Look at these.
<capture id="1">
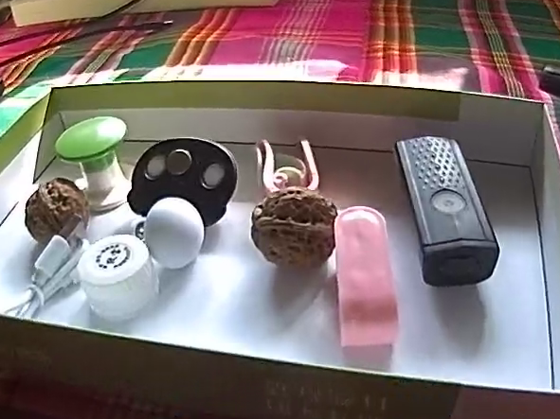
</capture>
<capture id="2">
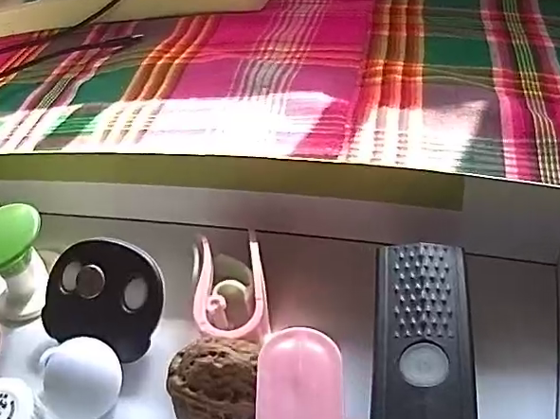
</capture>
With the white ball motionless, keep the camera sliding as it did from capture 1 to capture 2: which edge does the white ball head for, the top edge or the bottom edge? The bottom edge.
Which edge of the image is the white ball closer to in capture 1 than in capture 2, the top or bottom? Top.
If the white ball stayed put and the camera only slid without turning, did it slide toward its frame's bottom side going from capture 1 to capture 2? No.
